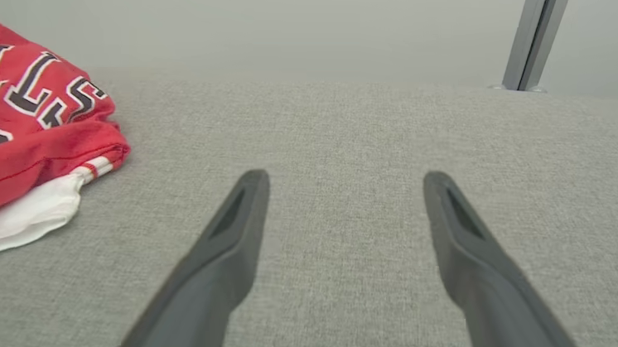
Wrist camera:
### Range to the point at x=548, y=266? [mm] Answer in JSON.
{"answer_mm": 195}

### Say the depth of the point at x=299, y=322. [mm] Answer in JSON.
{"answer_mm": 182}

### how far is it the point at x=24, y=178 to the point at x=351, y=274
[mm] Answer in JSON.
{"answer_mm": 189}

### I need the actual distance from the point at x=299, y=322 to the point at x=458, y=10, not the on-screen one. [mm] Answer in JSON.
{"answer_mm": 580}

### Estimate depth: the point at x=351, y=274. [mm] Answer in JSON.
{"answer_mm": 199}

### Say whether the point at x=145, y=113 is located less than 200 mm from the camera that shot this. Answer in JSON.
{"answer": false}

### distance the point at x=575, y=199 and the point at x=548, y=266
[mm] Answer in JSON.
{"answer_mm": 66}

